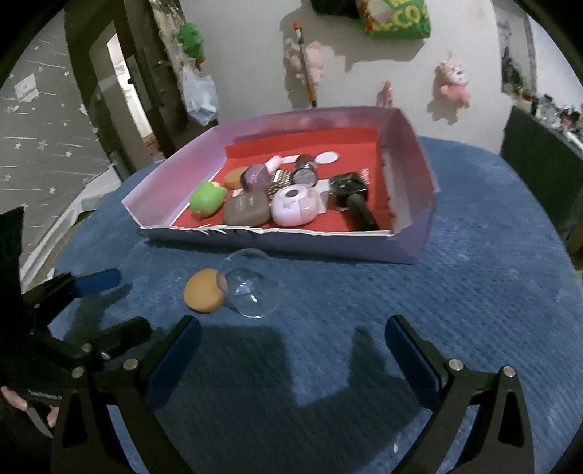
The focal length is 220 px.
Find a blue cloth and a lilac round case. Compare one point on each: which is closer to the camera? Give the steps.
Blue cloth: pixel (455, 310), depth ≈ 12.3 cm
Lilac round case: pixel (293, 205), depth ≈ 19.6 cm
Compare the depths: 12.3 < 19.6
Answer: blue cloth
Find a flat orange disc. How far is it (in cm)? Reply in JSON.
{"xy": [203, 295], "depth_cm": 16.0}
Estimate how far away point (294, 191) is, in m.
0.210
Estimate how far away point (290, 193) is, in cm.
20.9
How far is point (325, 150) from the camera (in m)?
0.304
